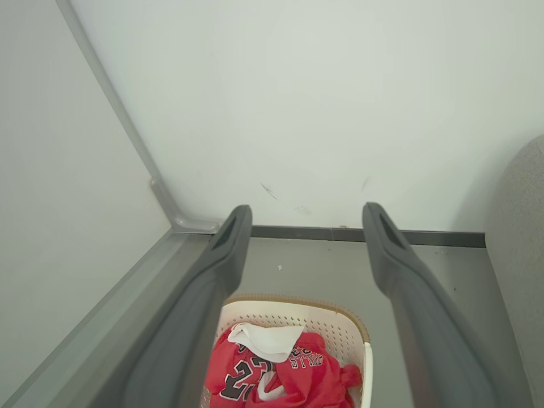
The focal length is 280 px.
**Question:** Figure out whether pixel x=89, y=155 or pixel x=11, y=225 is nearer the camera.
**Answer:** pixel x=11, y=225

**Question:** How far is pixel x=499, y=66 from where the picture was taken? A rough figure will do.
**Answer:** 40 centimetres

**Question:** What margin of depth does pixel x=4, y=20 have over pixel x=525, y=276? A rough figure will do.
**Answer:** 19 centimetres

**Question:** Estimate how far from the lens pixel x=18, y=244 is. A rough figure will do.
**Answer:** 57 centimetres

